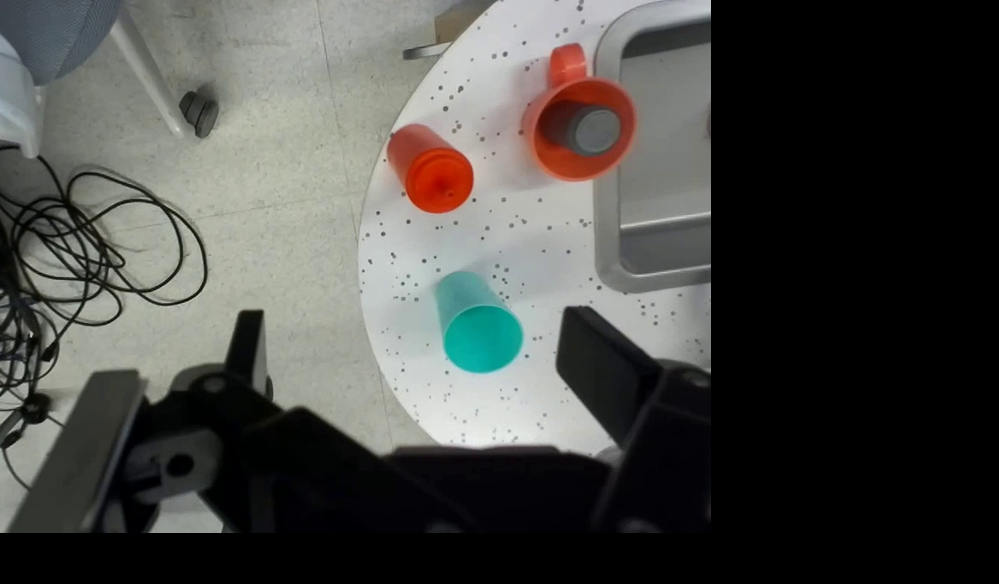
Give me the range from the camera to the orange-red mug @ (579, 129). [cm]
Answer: 29.5
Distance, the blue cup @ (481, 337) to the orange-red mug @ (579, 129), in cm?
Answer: 12.3
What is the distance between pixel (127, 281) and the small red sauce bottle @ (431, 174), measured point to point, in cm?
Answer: 87.9
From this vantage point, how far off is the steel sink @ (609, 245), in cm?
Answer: 37.7
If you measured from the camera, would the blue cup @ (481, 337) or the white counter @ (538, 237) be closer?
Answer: blue cup
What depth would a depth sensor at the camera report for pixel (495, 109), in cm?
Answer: 34.8
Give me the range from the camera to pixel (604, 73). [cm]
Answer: 33.6
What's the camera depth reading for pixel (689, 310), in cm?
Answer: 39.6
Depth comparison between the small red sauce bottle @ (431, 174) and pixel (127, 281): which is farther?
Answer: pixel (127, 281)
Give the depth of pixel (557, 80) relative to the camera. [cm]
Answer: 32.0
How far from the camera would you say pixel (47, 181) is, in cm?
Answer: 94.4
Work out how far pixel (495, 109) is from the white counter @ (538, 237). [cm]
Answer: 9.3
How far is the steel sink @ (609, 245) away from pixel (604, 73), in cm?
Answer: 11.2
